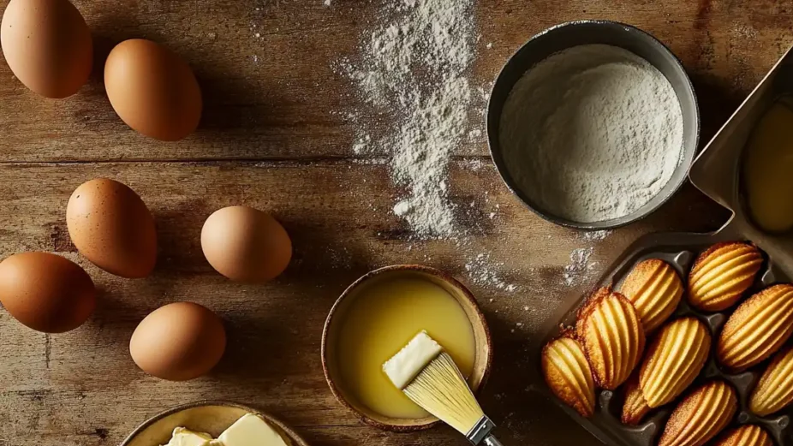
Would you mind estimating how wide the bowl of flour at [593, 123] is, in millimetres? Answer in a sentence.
The breadth of the bowl of flour at [593, 123] is about 125 millimetres.

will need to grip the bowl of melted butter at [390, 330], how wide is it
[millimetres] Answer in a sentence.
A gripper closing on the bowl of melted butter at [390, 330] needs an opening of about 100 millimetres.

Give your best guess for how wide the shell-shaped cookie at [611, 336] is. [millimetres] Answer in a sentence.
The breadth of the shell-shaped cookie at [611, 336] is about 37 millimetres.

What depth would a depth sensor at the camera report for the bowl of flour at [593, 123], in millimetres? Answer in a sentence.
Seen from the camera, the bowl of flour at [593, 123] lies at a depth of 719 millimetres.

